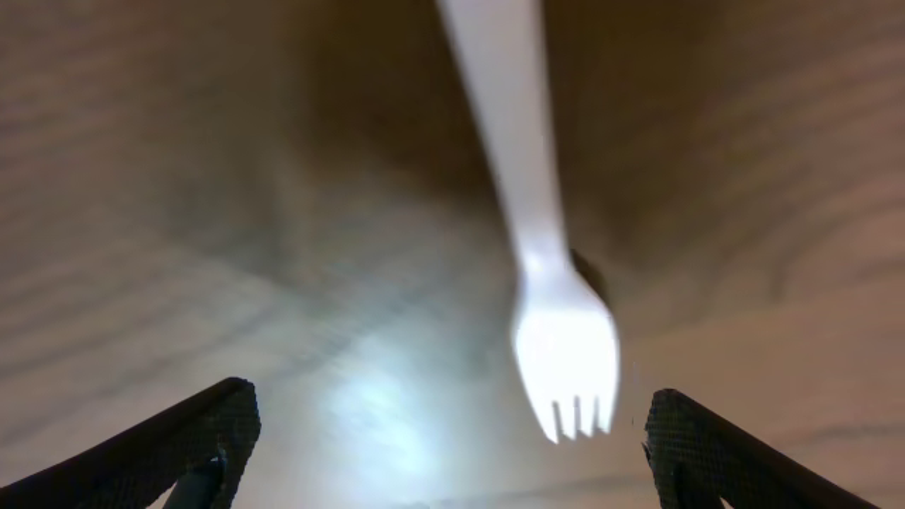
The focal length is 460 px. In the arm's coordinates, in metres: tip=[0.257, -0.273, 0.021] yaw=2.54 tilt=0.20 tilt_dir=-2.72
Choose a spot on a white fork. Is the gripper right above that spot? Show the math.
White fork: pixel (563, 330)
Going straight down, the gripper lands at: (435, 349)
Gap right in the image ≈ 0.035 m
Gap up in the image ≈ 0.006 m
Image right, in the arm's axes = (cos(yaw), sin(yaw)) = (cos(2.54), sin(2.54)) = (-0.824, 0.566)
Image up, in the arm's axes = (-sin(yaw), cos(yaw)) = (-0.566, -0.824)
Move = gap right × image right + gap up × image up = 0.035 × (-0.824, 0.566) + 0.006 × (-0.566, -0.824) = (-0.032, 0.015) m
New position = tip + move = (0.257, -0.273) + (-0.032, 0.015) = (0.225, -0.258) m
Length of the move = √((-0.032)² + 0.015²) = 0.035 m
Lined up (within 0.02 m)? 0.035 ≥ 0.02, so no
